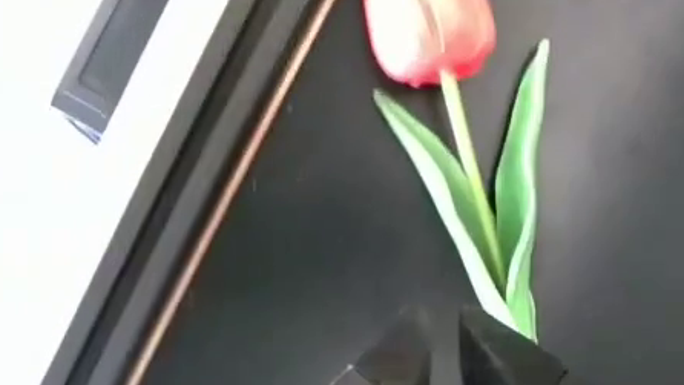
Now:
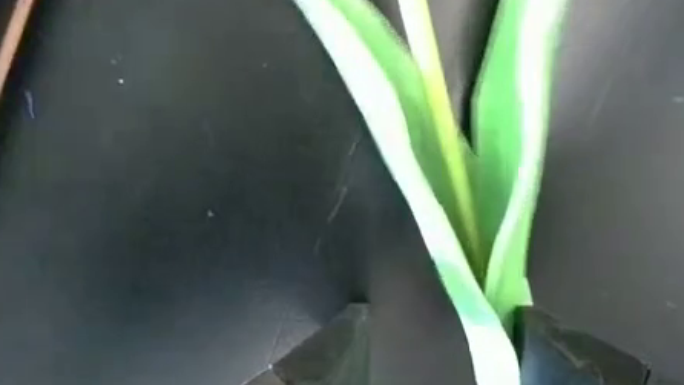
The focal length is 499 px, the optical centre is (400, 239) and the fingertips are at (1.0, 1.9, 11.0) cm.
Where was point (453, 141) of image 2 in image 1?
[484, 208]
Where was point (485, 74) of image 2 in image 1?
[500, 169]
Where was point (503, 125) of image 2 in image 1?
[513, 198]
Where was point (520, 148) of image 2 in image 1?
[524, 210]
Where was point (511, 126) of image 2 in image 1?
[517, 198]
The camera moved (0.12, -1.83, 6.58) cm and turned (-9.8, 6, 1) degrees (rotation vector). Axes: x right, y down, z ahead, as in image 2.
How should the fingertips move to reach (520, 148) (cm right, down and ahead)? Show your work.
Same point in image 1: (524, 210)
Lens distortion: small
Without the rotation = (524, 210) rotated by (9.8, -6, -1) degrees = (471, 122)
Disparity in x = 471 - 520 = -49 px
Pixels from centre = 471 - 400 = 71 px
Depth = (focal length · move right - pixels from centre · move ahead) / disparity = (499 · 0.12 - 71 · 6.58) / (-49) = (59.88 - 467.18) / (-49) = -407.3 / (-49) = 8.3 cm
Right of the camera = (x - centre x) · depth / focal length = (520 - 400) · 8.3 / 499 = 2.0 cm
Down from the camera = (y - centre y) · depth / focal length = (148 - 239) · 8.3 / 499 = -1.5 cm
Offset = (right, down, depth) - fingertips = (2.0, -1.5, 8.3) - (1.0, 1.9, 11.0) = (1.0, -3.4, -2.7) cm
If I closed now, would that point be between the fingertips? no
